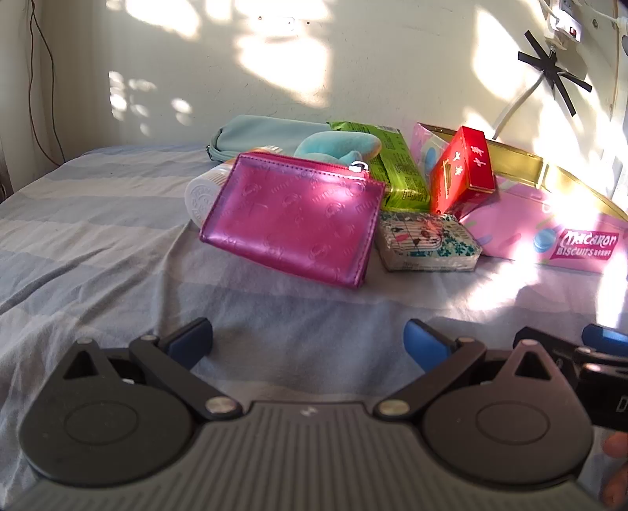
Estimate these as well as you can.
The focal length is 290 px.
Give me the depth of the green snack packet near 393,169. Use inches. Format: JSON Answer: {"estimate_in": 10.5}
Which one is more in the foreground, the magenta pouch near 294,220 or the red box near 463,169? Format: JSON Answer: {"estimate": "magenta pouch"}
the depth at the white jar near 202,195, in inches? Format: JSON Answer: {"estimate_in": 8.2}
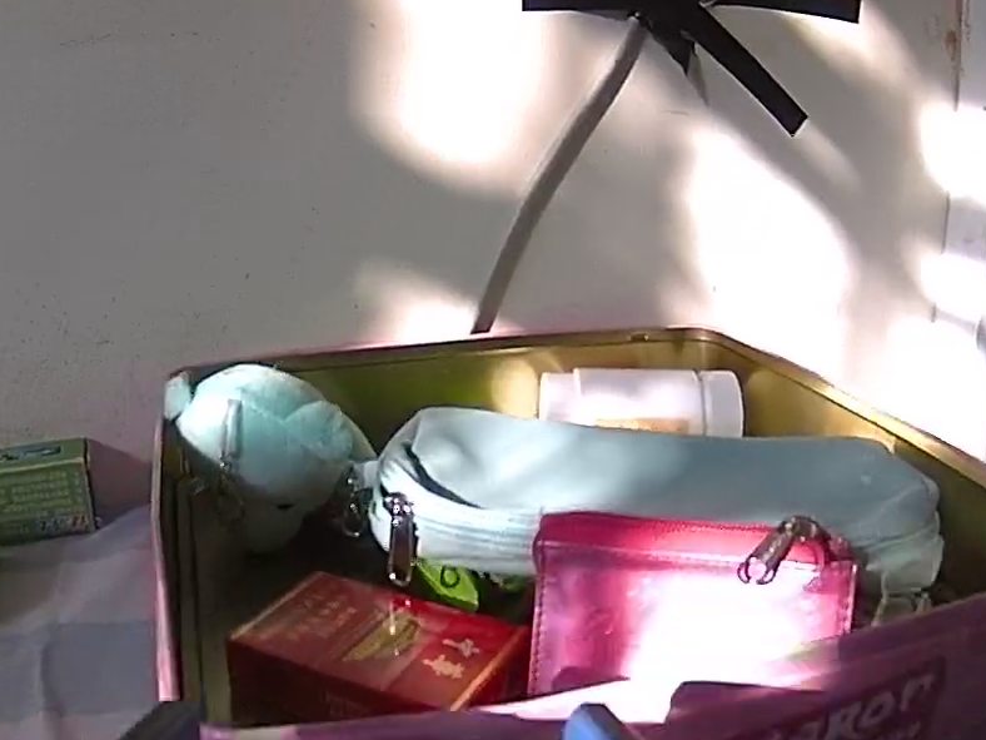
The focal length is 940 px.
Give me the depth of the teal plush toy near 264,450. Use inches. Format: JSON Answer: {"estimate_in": 14.0}
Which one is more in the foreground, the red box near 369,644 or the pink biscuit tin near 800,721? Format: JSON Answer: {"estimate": "pink biscuit tin"}
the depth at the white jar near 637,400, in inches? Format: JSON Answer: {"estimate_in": 18.1}
